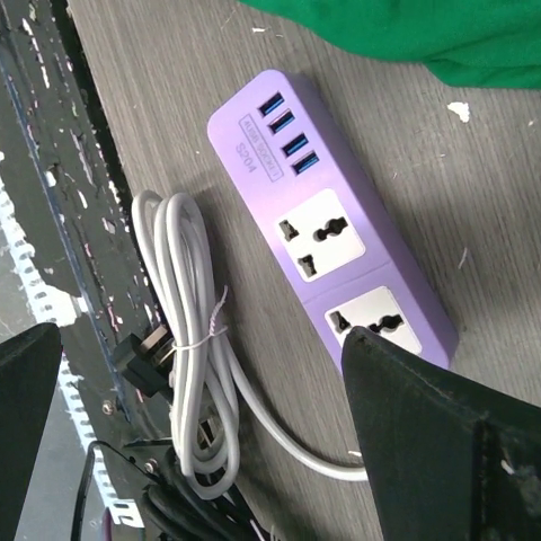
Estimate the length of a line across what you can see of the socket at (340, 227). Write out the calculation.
True span ≈ 5.5 cm
Edge pixels: (279, 263), (382, 203)
Span in pixels = √((382 - 279)² + (263 - 203)²) = 119 px
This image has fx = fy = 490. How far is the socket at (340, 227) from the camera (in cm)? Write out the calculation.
Distance = focal length × true span / span in pixels = 490 × 5.5 / 119 = 22.6 cm
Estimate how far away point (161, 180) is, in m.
0.300
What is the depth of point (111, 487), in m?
0.395
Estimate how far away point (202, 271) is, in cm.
26.5
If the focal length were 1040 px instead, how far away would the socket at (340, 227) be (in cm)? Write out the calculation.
Distance = focal length × true span / span in pixels = 1040 × 5.5 / 119 = 48.1 cm
